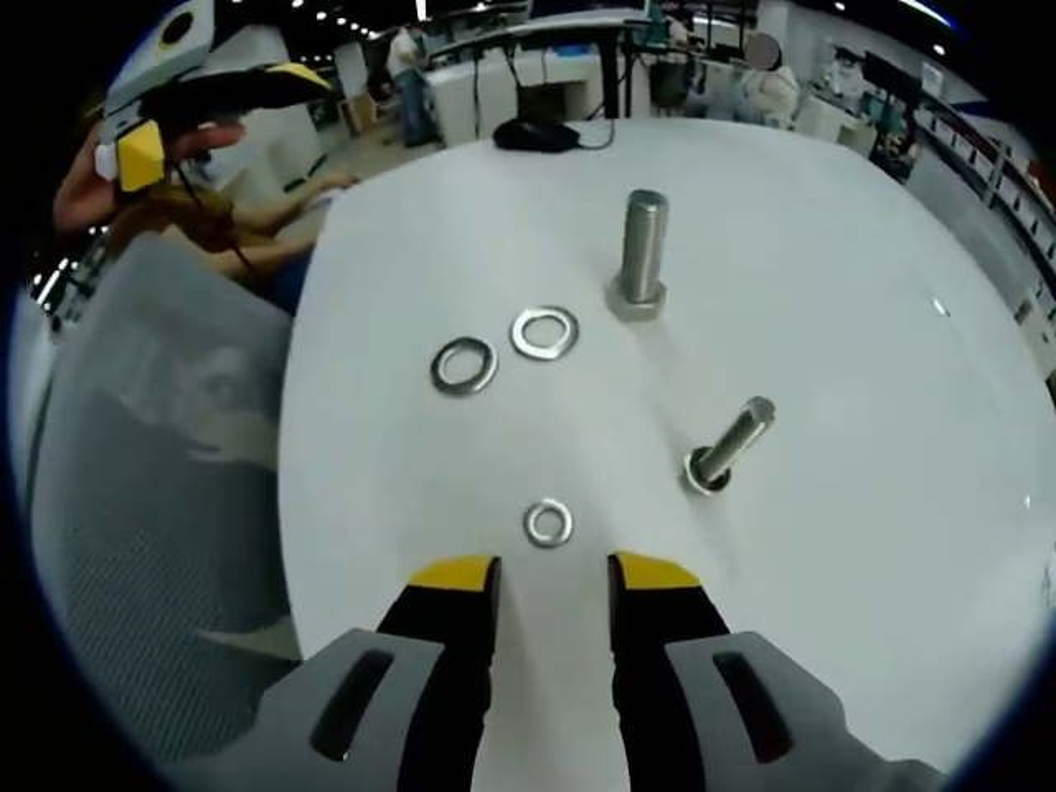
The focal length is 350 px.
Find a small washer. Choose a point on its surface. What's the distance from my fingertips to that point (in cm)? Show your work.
Where the fingertips would meet: at (551, 562), depth ≈ 12.5 cm
Small washer: at (570, 329), depth ≈ 18.0 cm
Forward = object depth − fingertip depth = 18.0 − 12.5 = 5.5 cm
Right of the fingertips ≈ 1.1 cm
Down from the fingertips ≈ -10.0 cm
Total distance = √(forward² + right² + down²) = √(5.5² + 1.1² + (-10.0)²) = 11.5 cm
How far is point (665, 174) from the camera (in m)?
0.275
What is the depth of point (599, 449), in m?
0.146
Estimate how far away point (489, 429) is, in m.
0.156
